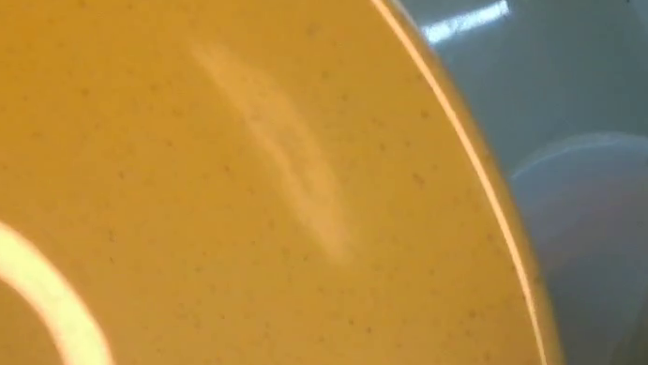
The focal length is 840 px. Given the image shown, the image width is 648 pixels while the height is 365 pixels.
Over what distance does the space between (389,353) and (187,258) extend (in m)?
0.037

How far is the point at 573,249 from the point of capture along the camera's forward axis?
0.800 feet

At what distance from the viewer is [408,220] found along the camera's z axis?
0.122m

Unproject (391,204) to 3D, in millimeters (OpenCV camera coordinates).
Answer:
(10, 3, 123)

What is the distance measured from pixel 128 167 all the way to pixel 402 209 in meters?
0.046

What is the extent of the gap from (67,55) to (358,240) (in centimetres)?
5.5

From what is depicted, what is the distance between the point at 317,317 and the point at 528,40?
0.558ft

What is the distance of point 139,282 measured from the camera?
0.140 m

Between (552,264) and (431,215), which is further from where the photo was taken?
(552,264)

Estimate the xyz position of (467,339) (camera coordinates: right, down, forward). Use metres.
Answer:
(0.021, 0.022, 0.120)

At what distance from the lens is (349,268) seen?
4.99 inches

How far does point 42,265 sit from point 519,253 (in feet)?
0.262

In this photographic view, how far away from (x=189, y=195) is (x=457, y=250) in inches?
1.74

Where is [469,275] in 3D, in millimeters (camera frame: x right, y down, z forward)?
(21, 13, 119)

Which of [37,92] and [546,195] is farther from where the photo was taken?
[546,195]

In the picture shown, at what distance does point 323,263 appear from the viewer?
0.129 m

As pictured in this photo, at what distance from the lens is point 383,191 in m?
0.123

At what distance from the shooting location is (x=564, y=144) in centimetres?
26.9

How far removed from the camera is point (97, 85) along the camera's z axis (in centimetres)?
13.6

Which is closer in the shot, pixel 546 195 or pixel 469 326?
pixel 469 326

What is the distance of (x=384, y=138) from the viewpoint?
12.2cm
